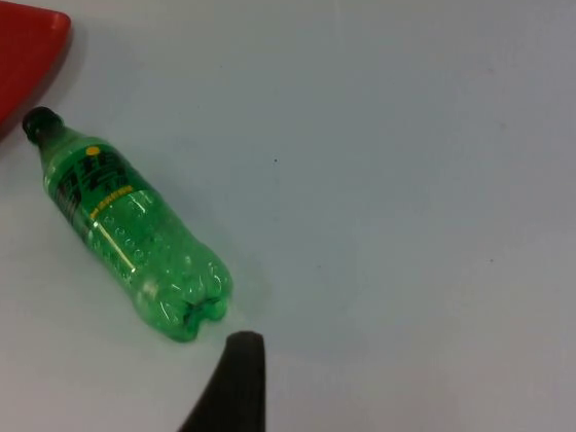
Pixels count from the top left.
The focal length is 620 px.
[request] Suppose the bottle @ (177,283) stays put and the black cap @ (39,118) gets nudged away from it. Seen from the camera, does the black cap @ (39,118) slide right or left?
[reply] left
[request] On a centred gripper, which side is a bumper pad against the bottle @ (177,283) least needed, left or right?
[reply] right
